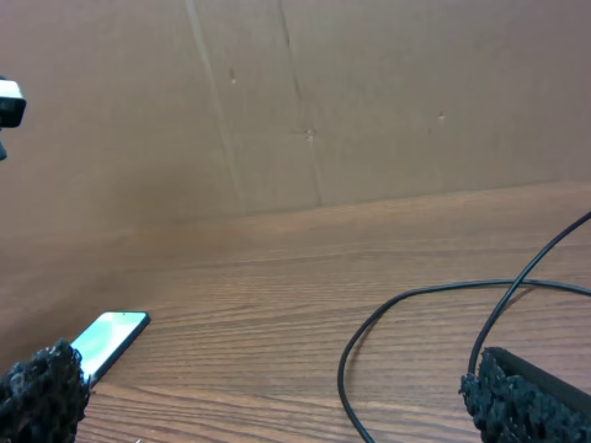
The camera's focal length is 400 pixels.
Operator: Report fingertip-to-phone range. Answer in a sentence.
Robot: Measured from the fingertips, the phone is 41.5 centimetres away.
